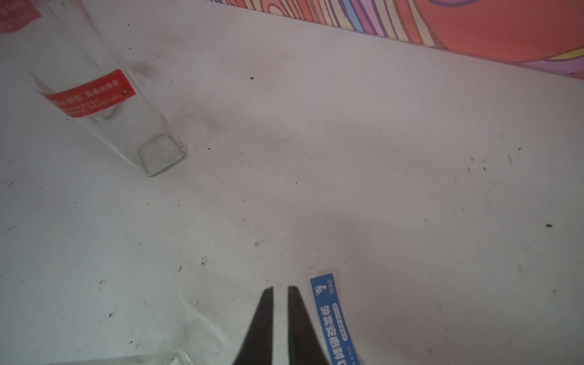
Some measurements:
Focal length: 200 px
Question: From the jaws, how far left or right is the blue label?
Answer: 43 mm right or so.

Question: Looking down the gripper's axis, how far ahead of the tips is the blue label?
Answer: Close to 48 mm.

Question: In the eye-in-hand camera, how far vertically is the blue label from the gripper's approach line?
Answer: Move 90 mm down.

